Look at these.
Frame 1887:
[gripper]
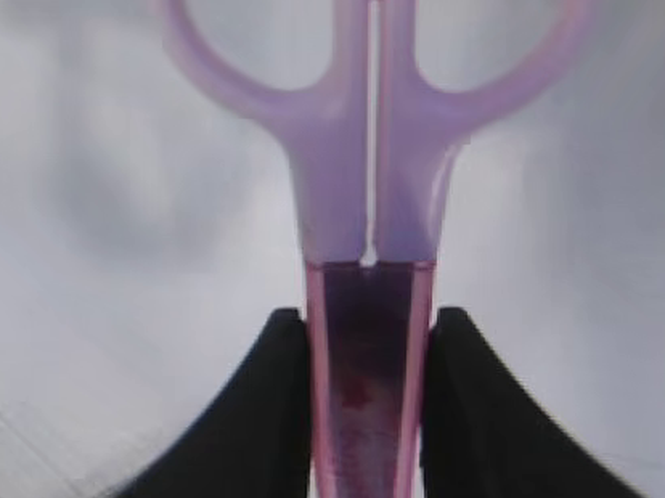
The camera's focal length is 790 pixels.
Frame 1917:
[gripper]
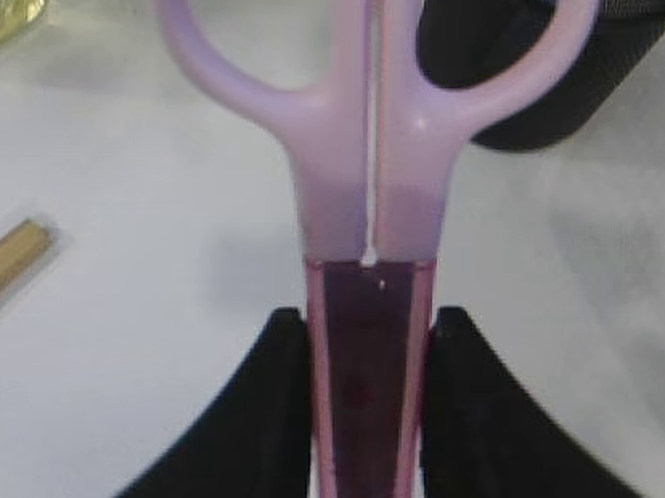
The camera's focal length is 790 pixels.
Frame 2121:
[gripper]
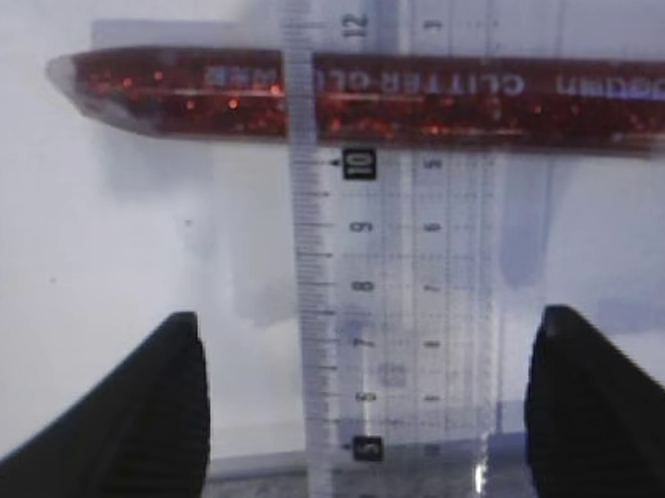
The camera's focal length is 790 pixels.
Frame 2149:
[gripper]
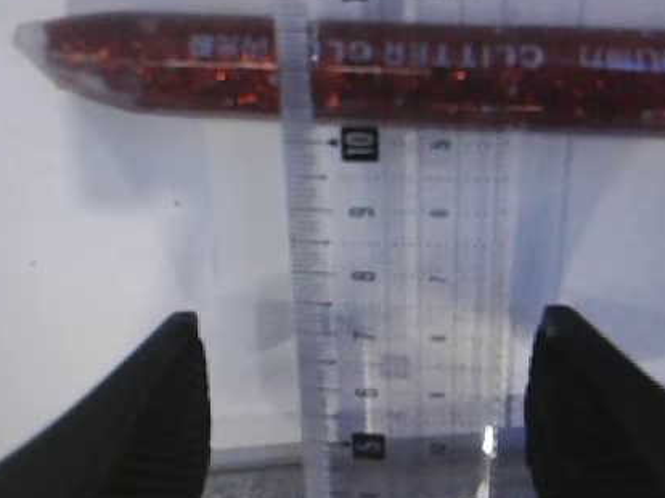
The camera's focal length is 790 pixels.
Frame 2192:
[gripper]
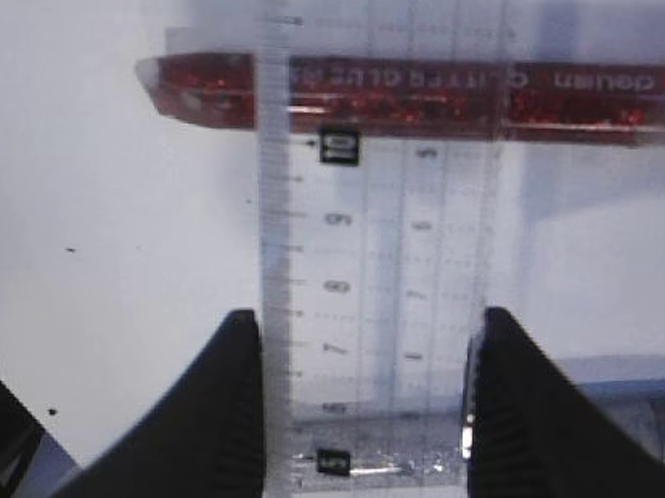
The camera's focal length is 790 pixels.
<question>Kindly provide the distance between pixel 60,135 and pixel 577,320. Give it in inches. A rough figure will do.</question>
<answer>5 inches</answer>
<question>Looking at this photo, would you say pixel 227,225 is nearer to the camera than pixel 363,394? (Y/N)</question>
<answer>N</answer>
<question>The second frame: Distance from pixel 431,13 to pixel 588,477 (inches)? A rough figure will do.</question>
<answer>9 inches</answer>
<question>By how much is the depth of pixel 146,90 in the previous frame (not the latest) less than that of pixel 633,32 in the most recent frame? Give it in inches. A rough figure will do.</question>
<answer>1 inch</answer>
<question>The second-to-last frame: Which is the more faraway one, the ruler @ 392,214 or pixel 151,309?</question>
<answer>Pixel 151,309</answer>
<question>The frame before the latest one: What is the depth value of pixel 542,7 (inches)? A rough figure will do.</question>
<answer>4 inches</answer>
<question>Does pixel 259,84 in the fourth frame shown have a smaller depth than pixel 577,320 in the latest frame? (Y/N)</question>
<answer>Y</answer>
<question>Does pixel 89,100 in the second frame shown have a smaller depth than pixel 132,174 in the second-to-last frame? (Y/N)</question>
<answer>N</answer>
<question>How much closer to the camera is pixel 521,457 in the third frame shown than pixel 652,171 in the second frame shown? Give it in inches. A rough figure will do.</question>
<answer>6 inches</answer>
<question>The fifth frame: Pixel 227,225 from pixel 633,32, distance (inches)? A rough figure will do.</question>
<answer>4 inches</answer>
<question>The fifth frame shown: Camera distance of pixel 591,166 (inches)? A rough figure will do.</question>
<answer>6 inches</answer>
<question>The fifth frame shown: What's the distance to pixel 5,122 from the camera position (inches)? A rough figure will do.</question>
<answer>7 inches</answer>
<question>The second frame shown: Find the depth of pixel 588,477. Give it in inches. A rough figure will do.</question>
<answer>3 inches</answer>
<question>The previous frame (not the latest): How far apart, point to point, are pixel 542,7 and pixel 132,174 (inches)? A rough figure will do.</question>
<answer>3 inches</answer>
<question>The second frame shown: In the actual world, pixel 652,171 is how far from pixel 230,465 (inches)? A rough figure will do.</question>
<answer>10 inches</answer>
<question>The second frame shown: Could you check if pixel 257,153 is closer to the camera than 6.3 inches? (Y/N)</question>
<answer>N</answer>
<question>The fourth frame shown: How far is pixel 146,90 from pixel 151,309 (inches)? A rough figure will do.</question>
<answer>2 inches</answer>
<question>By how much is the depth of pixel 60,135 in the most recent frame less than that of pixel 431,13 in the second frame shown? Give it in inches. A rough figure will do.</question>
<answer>4 inches</answer>
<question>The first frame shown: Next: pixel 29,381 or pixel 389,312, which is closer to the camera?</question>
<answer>Pixel 389,312</answer>
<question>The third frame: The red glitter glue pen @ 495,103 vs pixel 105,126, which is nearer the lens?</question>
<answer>The red glitter glue pen @ 495,103</answer>
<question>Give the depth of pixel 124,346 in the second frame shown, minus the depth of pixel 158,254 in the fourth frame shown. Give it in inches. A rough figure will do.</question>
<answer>6 inches</answer>
